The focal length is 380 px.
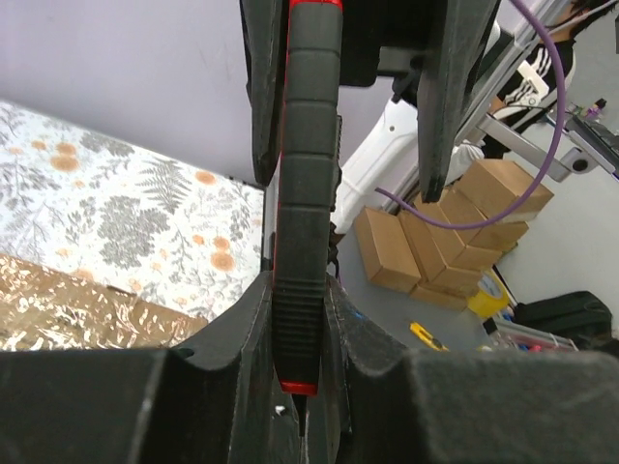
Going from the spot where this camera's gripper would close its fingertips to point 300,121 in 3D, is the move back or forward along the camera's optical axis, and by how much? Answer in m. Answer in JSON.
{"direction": "back", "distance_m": 0.036}

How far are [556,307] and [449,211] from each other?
6.197ft

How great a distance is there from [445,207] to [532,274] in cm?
202.9

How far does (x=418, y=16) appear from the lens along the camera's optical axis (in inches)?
6.25

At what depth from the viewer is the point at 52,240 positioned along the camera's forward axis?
504 millimetres

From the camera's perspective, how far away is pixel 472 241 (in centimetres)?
65.7

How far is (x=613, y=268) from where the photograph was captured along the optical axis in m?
1.966

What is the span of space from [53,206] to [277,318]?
0.555m

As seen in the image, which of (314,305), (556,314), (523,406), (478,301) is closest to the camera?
(523,406)

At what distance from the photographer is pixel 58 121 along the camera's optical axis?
0.677 m

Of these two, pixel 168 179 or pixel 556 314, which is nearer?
pixel 168 179

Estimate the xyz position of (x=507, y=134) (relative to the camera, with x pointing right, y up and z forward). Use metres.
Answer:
(0.396, 0.194, 0.726)

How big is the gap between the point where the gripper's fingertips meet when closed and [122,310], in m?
0.154

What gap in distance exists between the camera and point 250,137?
0.773m

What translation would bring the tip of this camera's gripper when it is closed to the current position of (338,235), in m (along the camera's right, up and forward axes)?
(0.054, 0.018, 0.396)

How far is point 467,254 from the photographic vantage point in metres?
0.675

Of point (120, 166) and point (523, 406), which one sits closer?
point (523, 406)

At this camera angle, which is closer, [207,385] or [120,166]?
[207,385]

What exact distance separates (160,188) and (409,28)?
588mm

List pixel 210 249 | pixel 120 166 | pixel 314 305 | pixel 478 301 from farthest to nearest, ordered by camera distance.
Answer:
pixel 478 301 → pixel 120 166 → pixel 210 249 → pixel 314 305

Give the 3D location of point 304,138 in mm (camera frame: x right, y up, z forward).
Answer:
(1, 29, 113)

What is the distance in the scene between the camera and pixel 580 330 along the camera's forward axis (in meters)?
1.987

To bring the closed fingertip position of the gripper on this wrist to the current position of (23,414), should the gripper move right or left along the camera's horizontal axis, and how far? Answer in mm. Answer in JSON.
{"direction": "left", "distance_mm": 21}

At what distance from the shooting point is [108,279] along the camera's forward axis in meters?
0.500

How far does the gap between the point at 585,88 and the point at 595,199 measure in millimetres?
973

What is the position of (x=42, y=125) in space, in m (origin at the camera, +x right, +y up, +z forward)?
(-0.453, 0.192, 0.653)

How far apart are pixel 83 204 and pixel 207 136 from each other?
0.931ft
